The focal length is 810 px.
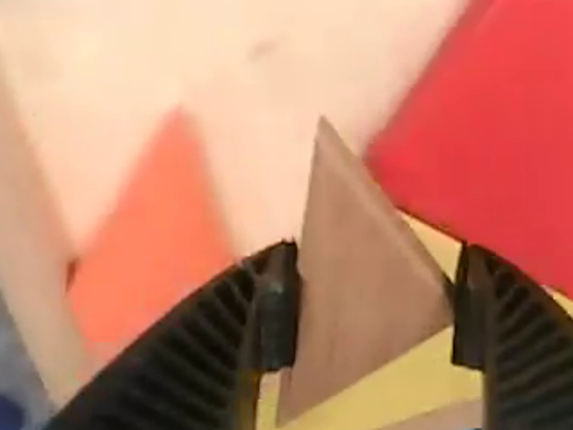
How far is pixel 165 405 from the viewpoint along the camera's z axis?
0.096 m

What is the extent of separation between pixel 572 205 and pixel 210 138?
2.62 inches

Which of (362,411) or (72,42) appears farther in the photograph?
(362,411)

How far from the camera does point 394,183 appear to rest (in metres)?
0.137

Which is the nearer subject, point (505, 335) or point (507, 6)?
point (505, 335)

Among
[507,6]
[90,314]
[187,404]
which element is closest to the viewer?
[187,404]

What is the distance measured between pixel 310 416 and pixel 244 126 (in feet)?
0.191

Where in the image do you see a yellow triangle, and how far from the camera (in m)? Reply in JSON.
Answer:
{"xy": [391, 402], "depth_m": 0.160}

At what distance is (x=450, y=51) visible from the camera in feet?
0.429

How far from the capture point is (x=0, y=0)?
0.124 metres

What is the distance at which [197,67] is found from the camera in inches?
5.19

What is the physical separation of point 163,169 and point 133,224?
0.036ft

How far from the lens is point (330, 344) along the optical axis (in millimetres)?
126

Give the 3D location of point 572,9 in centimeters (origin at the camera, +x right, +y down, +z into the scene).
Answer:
(4.7, -3.4, 12.7)

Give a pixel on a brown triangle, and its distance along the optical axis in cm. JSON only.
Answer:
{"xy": [351, 312], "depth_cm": 12.4}

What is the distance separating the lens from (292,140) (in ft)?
0.458

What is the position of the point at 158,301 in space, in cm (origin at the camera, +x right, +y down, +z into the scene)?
(-2.2, 1.5, 14.7)

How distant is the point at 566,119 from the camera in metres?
0.136

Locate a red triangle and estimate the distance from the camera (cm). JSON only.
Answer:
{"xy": [525, 106], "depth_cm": 13.4}

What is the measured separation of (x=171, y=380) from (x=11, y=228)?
49 mm
